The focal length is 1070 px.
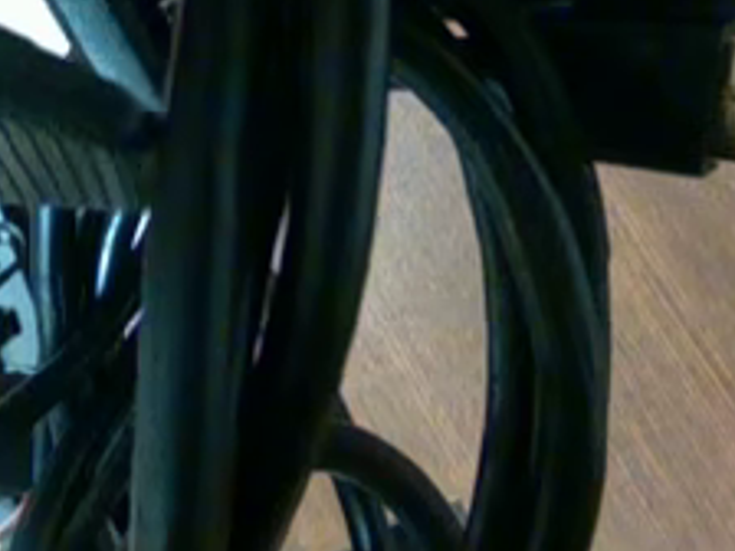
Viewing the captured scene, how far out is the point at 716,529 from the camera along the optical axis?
420 mm

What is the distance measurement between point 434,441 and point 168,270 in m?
0.396

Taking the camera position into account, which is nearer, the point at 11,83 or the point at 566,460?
the point at 11,83

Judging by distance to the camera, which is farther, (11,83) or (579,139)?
(579,139)

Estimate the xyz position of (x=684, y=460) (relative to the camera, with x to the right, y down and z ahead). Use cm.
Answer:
(11.5, 7.0, 42.9)

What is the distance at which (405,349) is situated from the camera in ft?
1.565

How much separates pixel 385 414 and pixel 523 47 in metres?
0.378

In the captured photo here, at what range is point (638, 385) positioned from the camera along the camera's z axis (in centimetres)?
43.9

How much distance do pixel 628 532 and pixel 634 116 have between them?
0.341 metres

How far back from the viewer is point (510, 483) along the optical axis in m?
0.108

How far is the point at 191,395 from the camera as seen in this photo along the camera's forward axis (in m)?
0.077

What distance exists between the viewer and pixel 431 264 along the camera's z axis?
479 mm

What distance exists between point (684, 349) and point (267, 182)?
0.378m

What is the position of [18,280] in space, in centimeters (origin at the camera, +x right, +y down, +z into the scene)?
(-17.9, 0.2, 52.7)

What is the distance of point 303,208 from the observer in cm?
8.2

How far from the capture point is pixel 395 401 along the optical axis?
0.474 m
